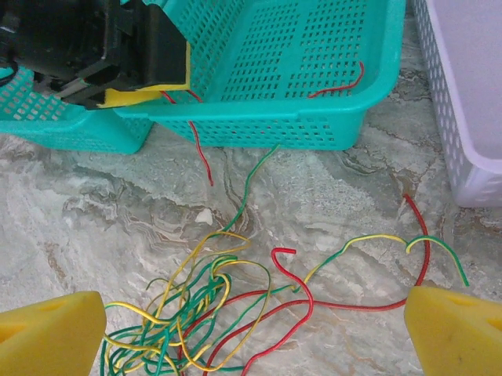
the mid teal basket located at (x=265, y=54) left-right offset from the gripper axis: Right 19 mm
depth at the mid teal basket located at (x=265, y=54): 421 mm
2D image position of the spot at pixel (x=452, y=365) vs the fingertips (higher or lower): Lower
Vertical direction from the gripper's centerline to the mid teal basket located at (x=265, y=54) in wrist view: Up
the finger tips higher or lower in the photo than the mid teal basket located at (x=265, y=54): Lower
